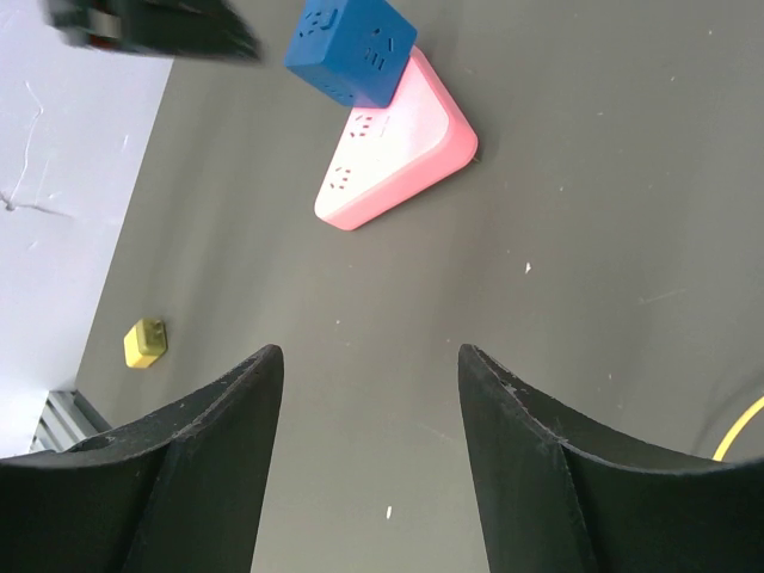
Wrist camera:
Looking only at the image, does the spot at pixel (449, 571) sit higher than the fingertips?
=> No.
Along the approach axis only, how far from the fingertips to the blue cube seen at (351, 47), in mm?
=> Looking down the gripper's axis, the fingertips are behind the blue cube seen at (351, 47) by 228 millimetres.
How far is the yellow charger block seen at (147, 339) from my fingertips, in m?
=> The distance separating the yellow charger block seen at (147, 339) from the fingertips is 0.441 metres.
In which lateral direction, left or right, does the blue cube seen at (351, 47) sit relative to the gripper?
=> With the gripper as reference, the blue cube seen at (351, 47) sits to the left.
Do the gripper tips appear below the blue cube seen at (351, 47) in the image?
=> Yes.
